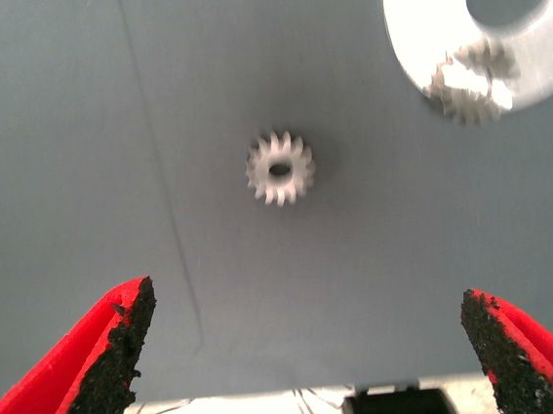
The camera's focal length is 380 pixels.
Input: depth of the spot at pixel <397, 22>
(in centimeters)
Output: ~22.0 cm
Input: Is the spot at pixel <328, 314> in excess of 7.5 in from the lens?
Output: yep
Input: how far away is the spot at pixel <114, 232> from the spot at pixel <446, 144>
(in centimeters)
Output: ~23.8 cm
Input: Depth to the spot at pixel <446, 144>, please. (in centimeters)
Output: ~25.3 cm
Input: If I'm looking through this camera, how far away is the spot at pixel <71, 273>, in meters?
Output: ~0.288 m
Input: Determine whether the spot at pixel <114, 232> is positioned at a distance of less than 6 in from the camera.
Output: nope
